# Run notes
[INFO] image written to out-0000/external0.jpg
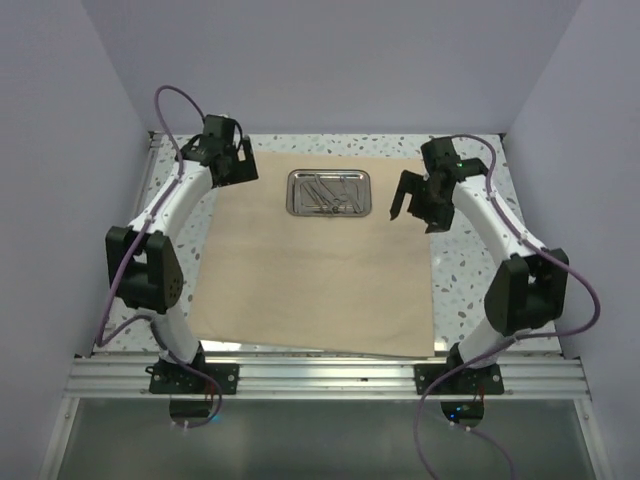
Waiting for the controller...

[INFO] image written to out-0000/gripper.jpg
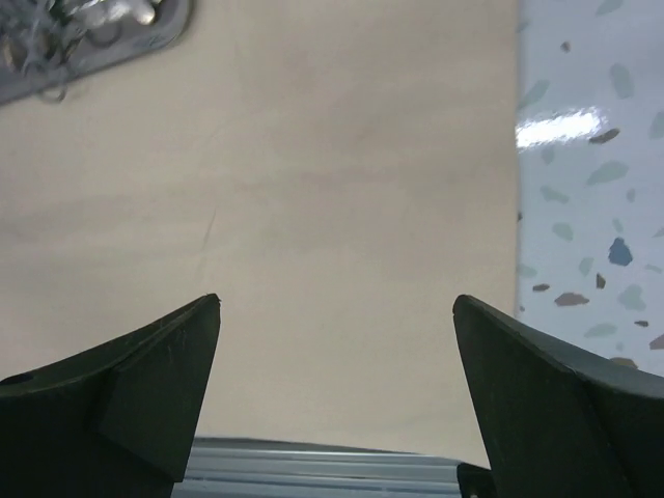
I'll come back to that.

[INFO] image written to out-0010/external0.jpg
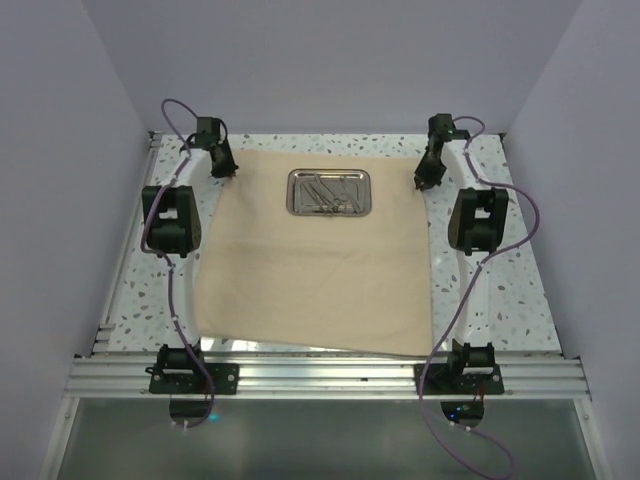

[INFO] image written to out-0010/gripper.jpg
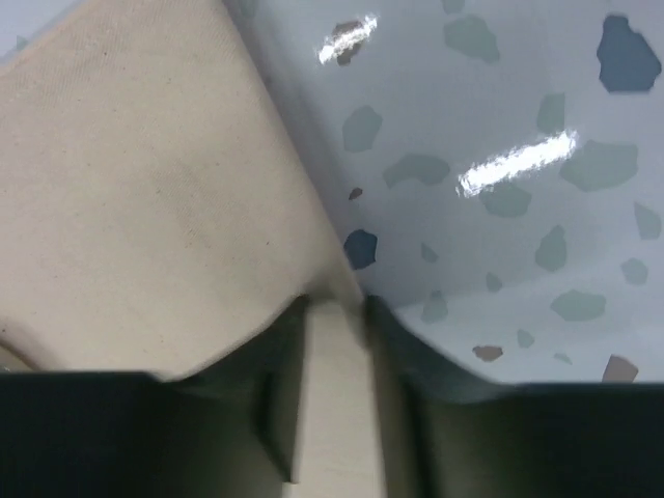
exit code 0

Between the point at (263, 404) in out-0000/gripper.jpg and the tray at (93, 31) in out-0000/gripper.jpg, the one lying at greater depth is the point at (263, 404) in out-0000/gripper.jpg.
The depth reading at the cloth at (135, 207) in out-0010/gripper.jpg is 0.142 m.
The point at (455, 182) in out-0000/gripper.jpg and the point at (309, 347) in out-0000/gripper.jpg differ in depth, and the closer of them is the point at (455, 182) in out-0000/gripper.jpg.
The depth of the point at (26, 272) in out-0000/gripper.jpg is 0.381 m.
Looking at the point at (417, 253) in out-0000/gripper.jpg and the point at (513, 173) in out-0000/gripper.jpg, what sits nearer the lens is the point at (513, 173) in out-0000/gripper.jpg.
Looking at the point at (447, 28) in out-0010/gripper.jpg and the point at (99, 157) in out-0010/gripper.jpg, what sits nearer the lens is the point at (447, 28) in out-0010/gripper.jpg.
